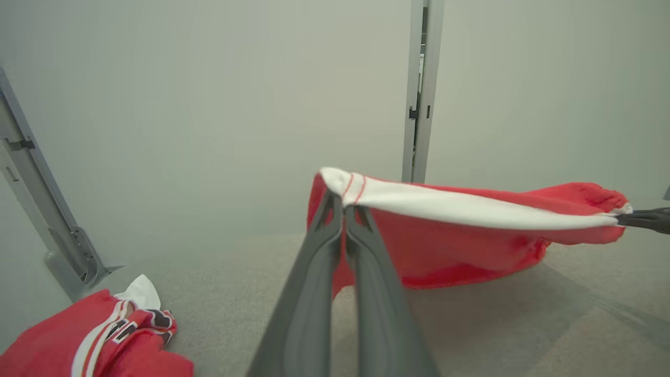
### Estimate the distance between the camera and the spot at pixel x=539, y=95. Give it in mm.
about 714 mm

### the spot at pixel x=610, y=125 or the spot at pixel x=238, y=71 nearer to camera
the spot at pixel x=238, y=71

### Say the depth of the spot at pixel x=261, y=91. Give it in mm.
about 642 mm

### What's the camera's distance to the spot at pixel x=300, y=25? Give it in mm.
about 595 mm

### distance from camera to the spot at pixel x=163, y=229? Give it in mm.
about 763 mm

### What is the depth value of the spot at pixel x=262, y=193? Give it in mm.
about 753 mm

